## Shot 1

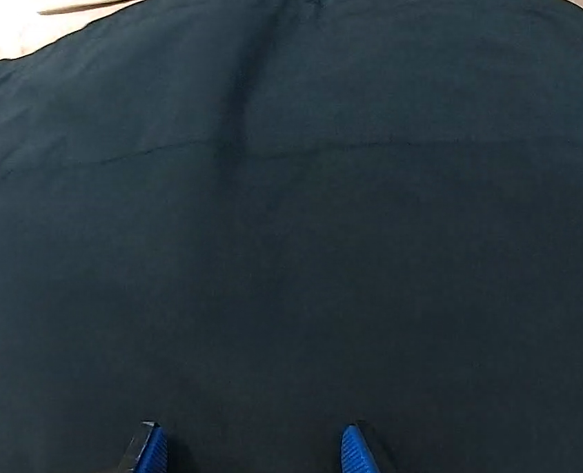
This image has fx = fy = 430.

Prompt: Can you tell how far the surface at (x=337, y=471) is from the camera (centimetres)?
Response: 11.2 centimeters

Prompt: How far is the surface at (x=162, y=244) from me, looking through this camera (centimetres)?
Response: 15.5 centimeters

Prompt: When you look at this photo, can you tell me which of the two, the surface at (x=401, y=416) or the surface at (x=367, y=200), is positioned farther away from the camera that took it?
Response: the surface at (x=367, y=200)

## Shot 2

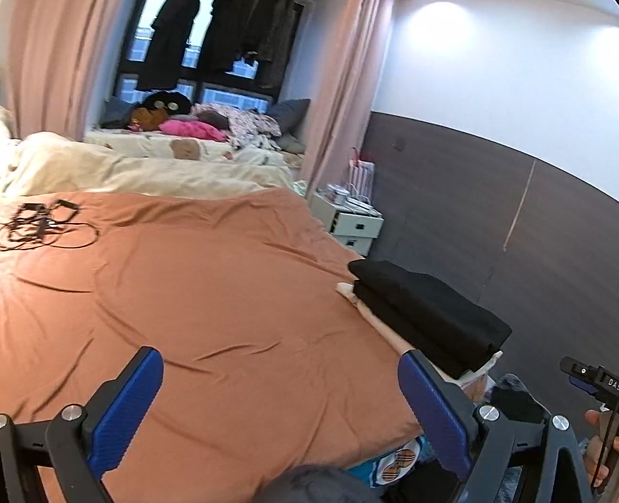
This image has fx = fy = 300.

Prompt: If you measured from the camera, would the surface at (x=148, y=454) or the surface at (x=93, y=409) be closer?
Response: the surface at (x=93, y=409)

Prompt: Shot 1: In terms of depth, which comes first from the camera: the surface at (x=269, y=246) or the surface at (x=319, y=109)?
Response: the surface at (x=269, y=246)

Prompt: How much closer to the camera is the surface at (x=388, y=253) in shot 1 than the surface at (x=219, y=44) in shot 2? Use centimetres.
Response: 140.5 centimeters

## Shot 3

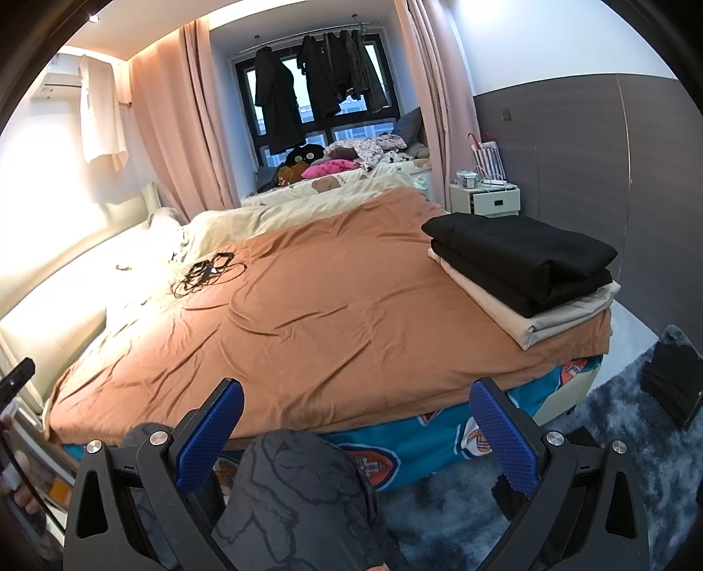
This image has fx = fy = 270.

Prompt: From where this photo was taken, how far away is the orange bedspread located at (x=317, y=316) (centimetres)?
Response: 59.4 centimeters

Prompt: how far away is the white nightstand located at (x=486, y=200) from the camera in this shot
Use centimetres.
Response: 148.7 centimeters

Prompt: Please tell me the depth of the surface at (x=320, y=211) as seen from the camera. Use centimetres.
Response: 128.3 centimeters

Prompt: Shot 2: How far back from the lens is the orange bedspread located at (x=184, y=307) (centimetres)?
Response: 53.9 centimeters

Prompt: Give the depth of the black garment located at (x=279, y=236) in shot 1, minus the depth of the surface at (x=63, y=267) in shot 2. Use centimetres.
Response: -35.6 centimeters

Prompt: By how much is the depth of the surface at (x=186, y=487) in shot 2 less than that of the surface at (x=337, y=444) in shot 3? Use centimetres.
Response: 19.1 centimeters

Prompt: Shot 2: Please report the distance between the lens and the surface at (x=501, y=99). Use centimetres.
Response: 128.1 centimeters

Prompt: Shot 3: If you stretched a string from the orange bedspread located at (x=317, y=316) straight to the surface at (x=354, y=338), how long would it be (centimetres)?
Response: 13.3 centimeters

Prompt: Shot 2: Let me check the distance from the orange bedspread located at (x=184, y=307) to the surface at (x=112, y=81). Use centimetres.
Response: 224.5 centimeters

